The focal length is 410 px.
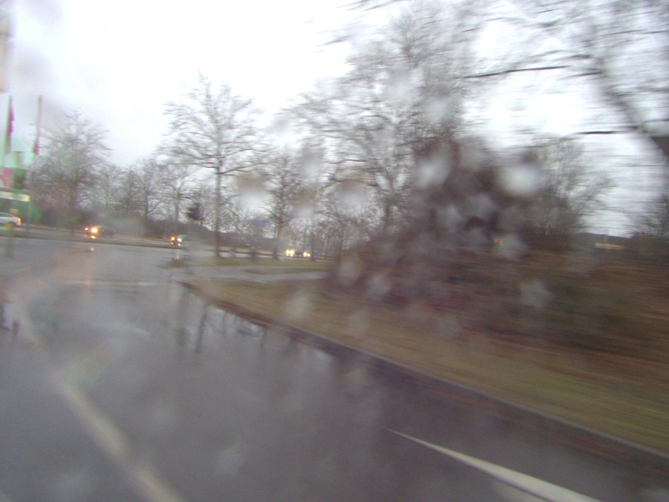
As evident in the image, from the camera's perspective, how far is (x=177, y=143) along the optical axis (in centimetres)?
3118

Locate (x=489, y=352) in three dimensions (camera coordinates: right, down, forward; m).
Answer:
(2.72, 1.70, 7.05)

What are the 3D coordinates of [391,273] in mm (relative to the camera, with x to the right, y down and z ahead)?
(1632, 624, 11626)

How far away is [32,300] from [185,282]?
19.5 feet

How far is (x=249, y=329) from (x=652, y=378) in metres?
18.4

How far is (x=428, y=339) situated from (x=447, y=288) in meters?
2.63

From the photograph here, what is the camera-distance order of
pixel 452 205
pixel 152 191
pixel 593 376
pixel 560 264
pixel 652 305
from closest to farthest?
pixel 593 376, pixel 652 305, pixel 560 264, pixel 452 205, pixel 152 191

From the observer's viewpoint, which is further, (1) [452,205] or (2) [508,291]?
(1) [452,205]

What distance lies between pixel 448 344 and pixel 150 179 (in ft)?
168

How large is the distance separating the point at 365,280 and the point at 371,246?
1622mm

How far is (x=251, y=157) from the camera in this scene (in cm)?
3360

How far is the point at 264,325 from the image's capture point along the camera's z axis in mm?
8506

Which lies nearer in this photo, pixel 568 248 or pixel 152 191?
pixel 568 248

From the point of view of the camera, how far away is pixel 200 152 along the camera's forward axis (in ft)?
100

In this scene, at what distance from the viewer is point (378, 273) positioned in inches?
475

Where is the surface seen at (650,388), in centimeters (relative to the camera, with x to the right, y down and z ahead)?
(449, 188, 560)

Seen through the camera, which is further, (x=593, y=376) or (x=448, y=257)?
(x=448, y=257)

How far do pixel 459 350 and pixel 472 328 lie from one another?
3.56 ft

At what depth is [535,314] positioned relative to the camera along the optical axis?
7.74m

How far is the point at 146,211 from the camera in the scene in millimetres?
72751

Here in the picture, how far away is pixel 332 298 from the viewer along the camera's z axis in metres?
11.4

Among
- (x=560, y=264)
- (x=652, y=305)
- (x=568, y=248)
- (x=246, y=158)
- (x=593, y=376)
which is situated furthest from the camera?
(x=246, y=158)

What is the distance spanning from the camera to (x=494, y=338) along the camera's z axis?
759cm
